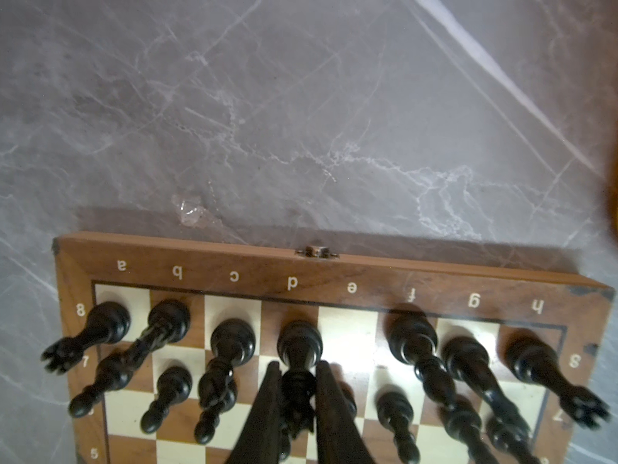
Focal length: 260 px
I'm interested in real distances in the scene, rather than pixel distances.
d(the spot at pixel column 313, row 448, the spot at pixel column 262, row 87): 0.159 m
the spot at pixel column 291, row 327 observed depth: 0.114 m
viewer distance to the spot at pixel column 309, row 86: 0.111 m
measured distance the spot at pixel column 309, row 86 to the spot at pixel column 291, row 327: 0.097 m
